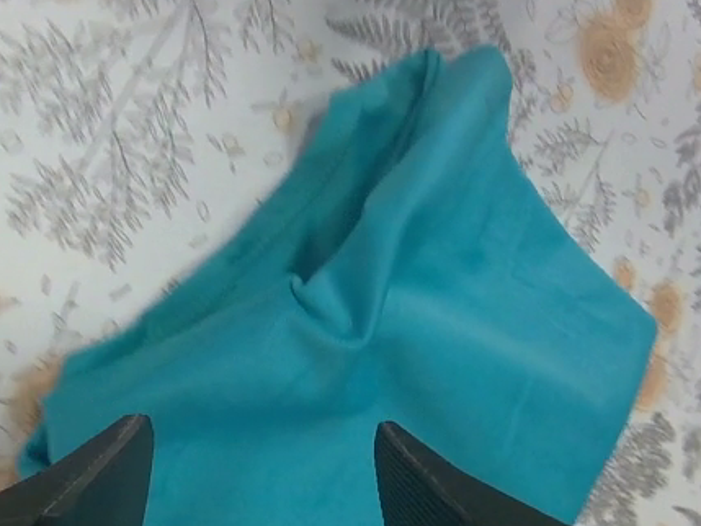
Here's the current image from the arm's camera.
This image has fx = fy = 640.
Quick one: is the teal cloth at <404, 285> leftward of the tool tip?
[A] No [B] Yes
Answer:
[A]
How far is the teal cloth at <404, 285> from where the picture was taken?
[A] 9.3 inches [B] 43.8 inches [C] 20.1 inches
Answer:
[A]
